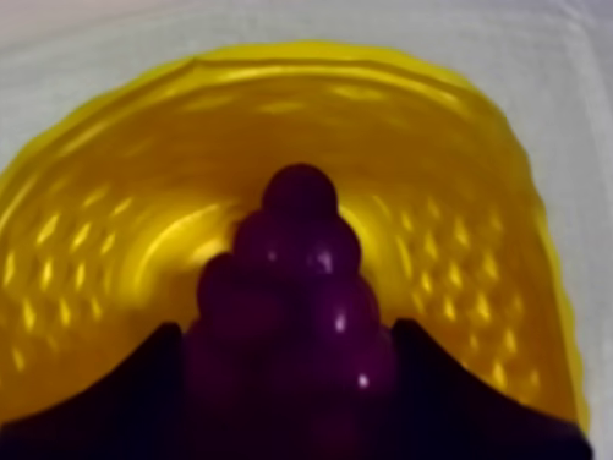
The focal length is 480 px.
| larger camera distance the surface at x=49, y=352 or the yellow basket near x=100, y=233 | The yellow basket near x=100, y=233. |
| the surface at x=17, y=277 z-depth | 13.8 cm. |
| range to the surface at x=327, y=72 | 14.3 cm. |
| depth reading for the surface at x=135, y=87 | 12.5 cm. |
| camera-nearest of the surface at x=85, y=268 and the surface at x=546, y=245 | The surface at x=546, y=245. |
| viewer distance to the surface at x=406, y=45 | 24.1 cm. |
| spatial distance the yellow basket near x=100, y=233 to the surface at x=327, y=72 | 11.1 cm. |
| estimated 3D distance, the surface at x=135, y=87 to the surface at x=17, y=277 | 7.5 cm. |
